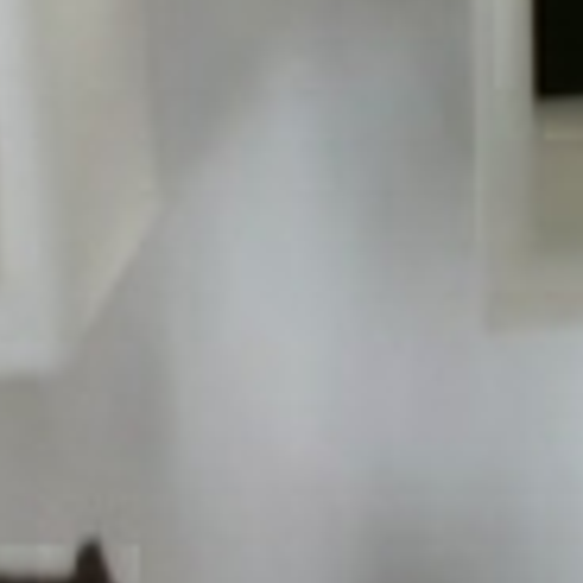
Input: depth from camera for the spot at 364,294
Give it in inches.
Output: about 4.1 in
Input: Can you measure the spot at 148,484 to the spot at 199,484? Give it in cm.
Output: about 0.5 cm
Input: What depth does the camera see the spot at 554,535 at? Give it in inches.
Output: about 4.2 in
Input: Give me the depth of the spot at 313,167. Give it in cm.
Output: about 10.1 cm
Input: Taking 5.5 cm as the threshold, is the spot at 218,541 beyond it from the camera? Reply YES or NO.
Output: YES
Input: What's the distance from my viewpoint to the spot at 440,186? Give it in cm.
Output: about 10.0 cm
